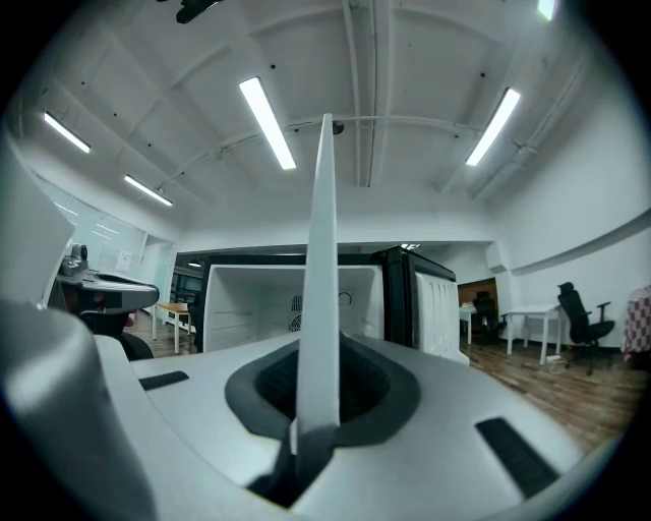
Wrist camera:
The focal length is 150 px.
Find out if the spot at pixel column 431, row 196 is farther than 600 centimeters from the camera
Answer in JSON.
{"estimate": false}
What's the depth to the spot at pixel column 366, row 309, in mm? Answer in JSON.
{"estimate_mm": 329}
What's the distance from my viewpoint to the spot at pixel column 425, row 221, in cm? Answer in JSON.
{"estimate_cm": 259.7}
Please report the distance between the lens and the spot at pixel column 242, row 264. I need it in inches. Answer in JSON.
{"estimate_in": 11.7}
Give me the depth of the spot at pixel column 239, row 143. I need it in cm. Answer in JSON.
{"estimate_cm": 152.1}
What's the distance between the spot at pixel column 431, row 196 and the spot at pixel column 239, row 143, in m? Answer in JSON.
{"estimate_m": 3.439}
